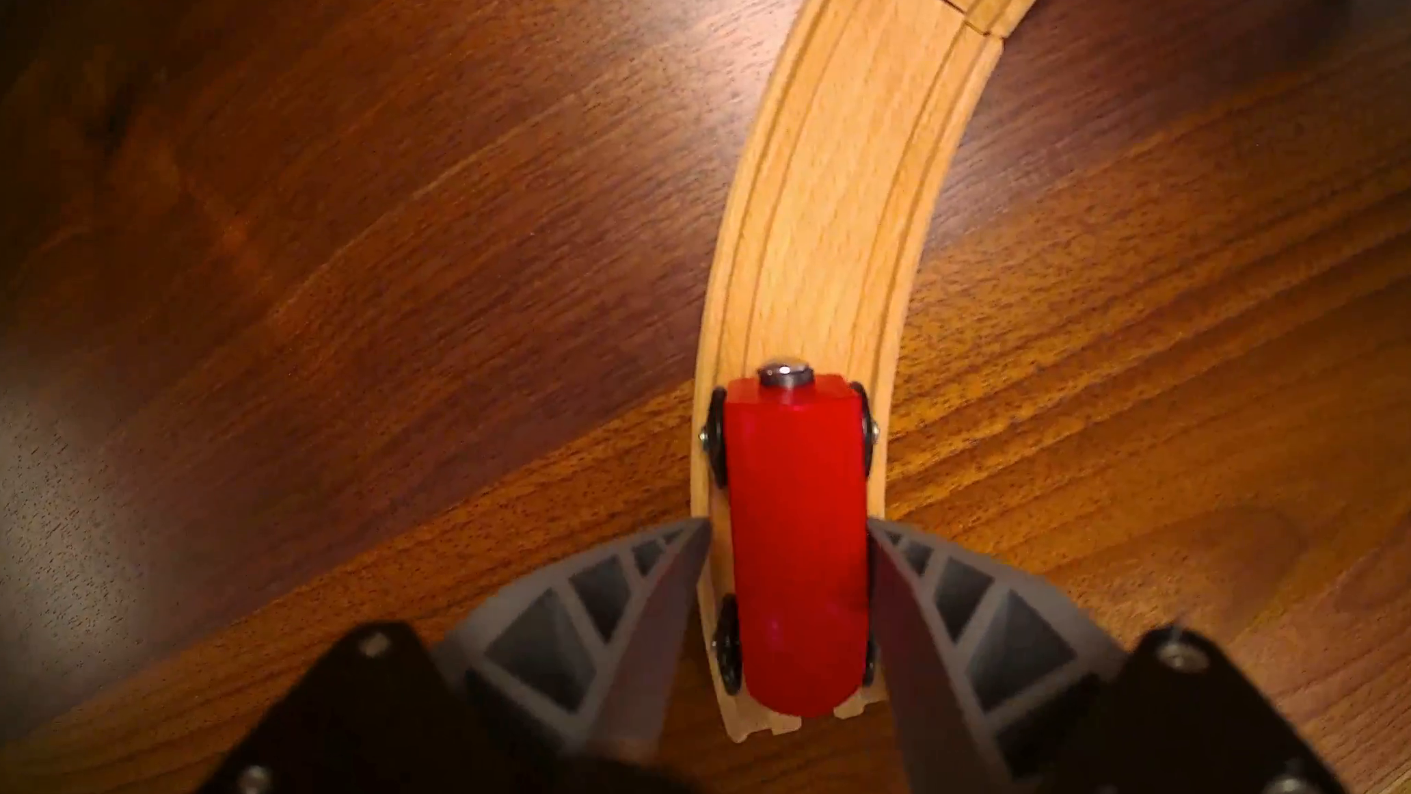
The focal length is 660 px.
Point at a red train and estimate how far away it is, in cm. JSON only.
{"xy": [793, 546], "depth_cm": 11.7}
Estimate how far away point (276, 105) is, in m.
0.14
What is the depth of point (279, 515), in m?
0.14
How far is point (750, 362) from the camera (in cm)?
13.3
